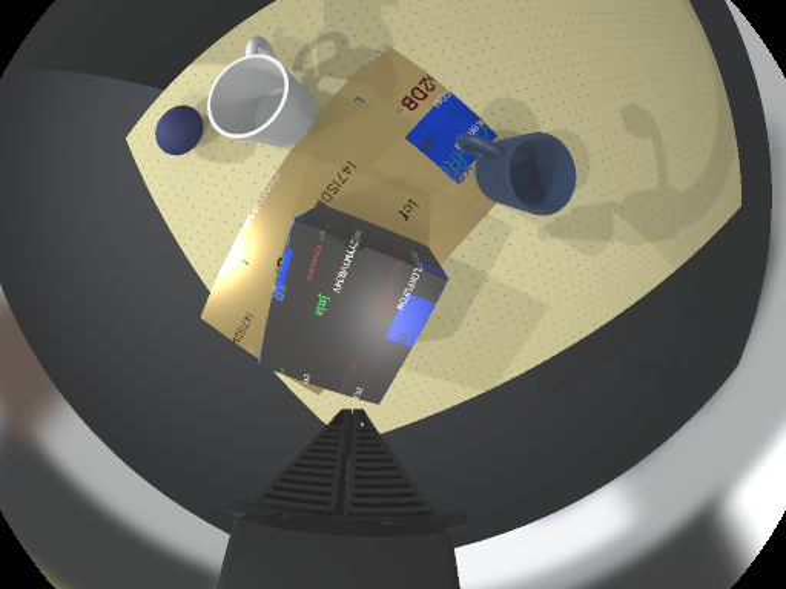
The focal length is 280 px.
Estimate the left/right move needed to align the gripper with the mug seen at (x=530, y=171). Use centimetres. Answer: 17.7 cm to the right
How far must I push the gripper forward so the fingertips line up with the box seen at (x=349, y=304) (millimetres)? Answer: 99 mm
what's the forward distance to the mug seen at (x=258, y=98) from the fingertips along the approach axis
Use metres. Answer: 0.189 m
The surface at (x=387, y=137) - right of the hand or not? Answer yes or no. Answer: Yes
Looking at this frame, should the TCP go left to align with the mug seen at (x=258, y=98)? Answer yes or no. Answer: Yes
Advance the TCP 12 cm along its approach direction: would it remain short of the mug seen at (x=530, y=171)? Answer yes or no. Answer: Yes
